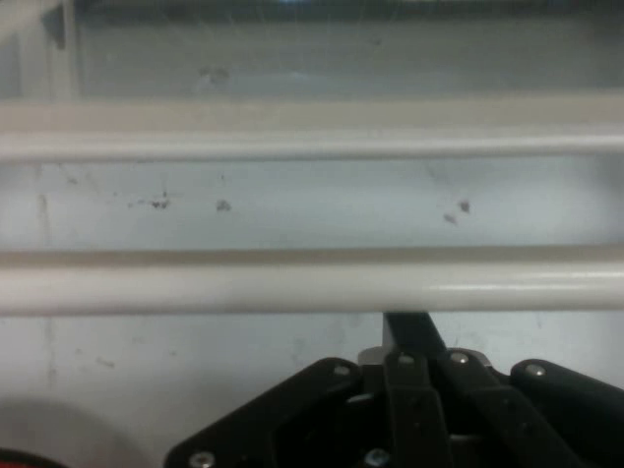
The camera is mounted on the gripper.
Input: Estimate, in the real 3D scene, the distance from the spot at (196,389) to the spot at (302,356).
Output: 52 millimeters.
Input: What's the straight distance from the spot at (64,449) over to the spot at (593,355)?
Output: 255 millimeters.
Input: Find the distance between the spot at (550,334) and the camera.
Output: 293 millimeters.
Input: Estimate the distance from the camera to the spot at (593,355).
Output: 292 millimeters.
Input: If you measured straight from the spot at (550,334) to the spot at (87,361) with a ruler, what would you get?
Output: 224 millimeters.
Input: Give me the depth of the spot at (302,356).
Output: 287 millimeters.
Input: How far back from the lens is the spot at (64,449)?
Output: 278 millimeters.
Input: Determine whether the spot at (87,361) is positioned at a distance of less than 700 millimeters from the camera.
Output: Yes.
